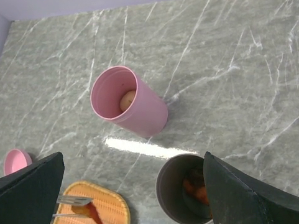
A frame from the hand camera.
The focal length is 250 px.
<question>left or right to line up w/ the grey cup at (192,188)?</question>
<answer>right</answer>
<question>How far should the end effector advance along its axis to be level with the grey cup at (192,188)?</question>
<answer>0.135 meters</answer>
